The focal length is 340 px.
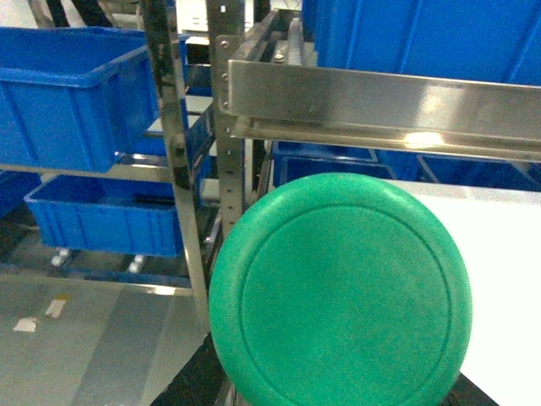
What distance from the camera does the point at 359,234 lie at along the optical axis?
63 mm

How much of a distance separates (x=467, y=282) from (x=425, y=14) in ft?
1.324

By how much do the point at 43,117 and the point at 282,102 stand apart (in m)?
0.383

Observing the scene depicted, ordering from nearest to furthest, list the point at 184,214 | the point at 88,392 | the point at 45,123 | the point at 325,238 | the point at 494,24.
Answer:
1. the point at 325,238
2. the point at 494,24
3. the point at 45,123
4. the point at 184,214
5. the point at 88,392

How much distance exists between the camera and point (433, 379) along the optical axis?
0.207 feet

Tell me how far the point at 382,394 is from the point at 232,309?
33mm

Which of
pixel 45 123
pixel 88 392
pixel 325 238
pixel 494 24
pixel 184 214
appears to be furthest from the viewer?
pixel 88 392

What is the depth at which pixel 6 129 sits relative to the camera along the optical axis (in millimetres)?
535

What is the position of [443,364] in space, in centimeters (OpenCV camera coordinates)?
(3.1, 2.9, 6.3)

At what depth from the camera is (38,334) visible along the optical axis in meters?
1.033

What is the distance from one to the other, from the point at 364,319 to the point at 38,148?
650 mm

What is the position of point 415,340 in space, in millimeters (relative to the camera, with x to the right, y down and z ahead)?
(26, 25, 64)

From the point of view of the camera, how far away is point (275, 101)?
42.5 cm

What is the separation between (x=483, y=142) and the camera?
0.464 metres

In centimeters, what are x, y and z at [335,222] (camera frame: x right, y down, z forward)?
(1.1, 0.3, 6.2)

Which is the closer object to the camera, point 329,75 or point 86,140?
point 329,75

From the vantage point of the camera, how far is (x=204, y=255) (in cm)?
83.2

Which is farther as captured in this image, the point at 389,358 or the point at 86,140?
the point at 86,140

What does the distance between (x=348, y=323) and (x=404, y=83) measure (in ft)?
1.310

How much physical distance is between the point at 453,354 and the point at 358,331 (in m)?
0.018

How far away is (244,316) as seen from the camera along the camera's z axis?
0.063 meters

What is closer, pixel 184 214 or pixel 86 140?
pixel 86 140

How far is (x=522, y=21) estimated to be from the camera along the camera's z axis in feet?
1.255
